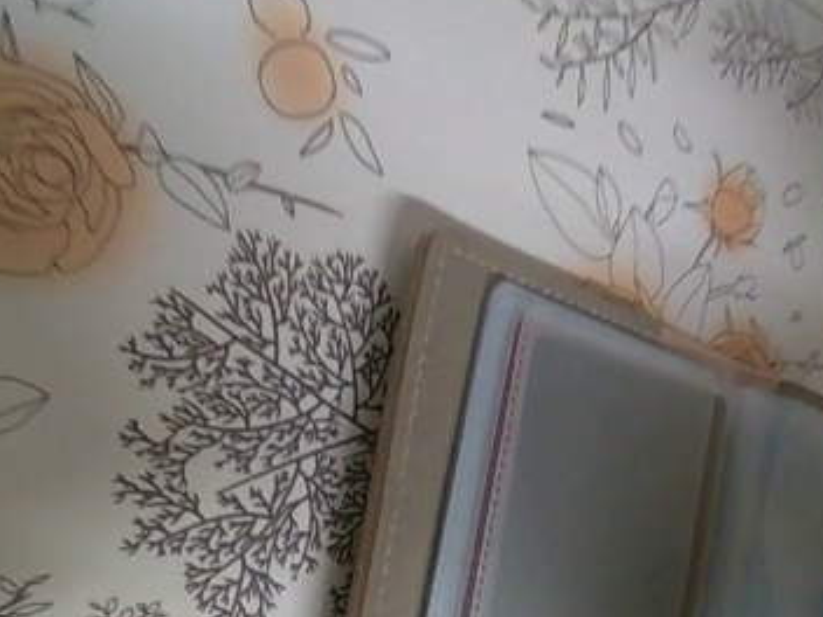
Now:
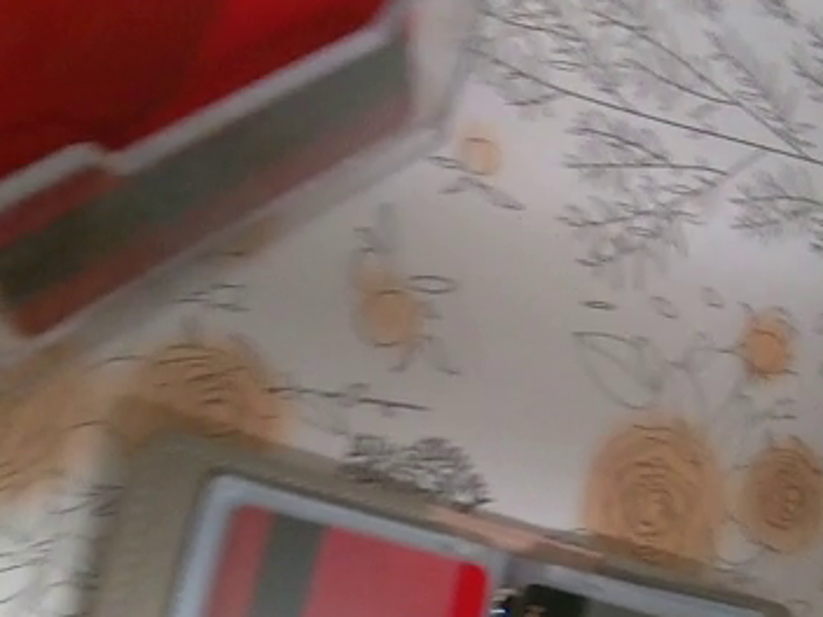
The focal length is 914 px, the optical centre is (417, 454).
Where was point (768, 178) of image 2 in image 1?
[749, 9]
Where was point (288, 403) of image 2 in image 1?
[152, 171]
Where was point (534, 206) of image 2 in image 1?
out of view
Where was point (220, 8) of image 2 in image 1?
out of view
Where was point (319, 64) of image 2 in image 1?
out of view
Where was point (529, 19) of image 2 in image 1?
out of view
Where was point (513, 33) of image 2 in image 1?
out of view
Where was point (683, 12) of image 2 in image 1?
out of view
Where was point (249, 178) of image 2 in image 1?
out of view
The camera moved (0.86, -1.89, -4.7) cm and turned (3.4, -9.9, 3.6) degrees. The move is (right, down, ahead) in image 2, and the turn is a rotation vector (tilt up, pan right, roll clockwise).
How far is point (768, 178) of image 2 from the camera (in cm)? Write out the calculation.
Same point in image 1: (749, 9)
Lens distortion: small
Corrected for the turn = (749, 9) rotated by (-3.4, 9.9, -3.6) degrees = (899, 17)
Shift in y = 17 - 178 = -161 px
Pixels from centre = 17 - 454 = -437 px
Depth = (focal length * move down - pixels from centre * move ahead) / shift = (914 * (-1.89) - (-437) * (-4.7)) / (-161) = (-1727.46 - 2053.9) / (-161) = -3781.36 / (-161) = 23.5 cm
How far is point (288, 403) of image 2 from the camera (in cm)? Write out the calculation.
Same point in image 1: (152, 171)
Lens distortion: small
Corrected for the turn = (152, 171) rotated by (-3.4, 9.9, -3.6) degrees = (305, 250)
Shift in y = 250 - 403 = -153 px
Pixels from centre = 250 - 454 = -204 px
Depth = (focal length * move down - pixels from centre * move ahead) / shift = (914 * (-1.89) - (-204) * (-4.7)) / (-153) = (-1727.46 - 958.8) / (-153) = -2686.26 / (-153) = 17.6 cm
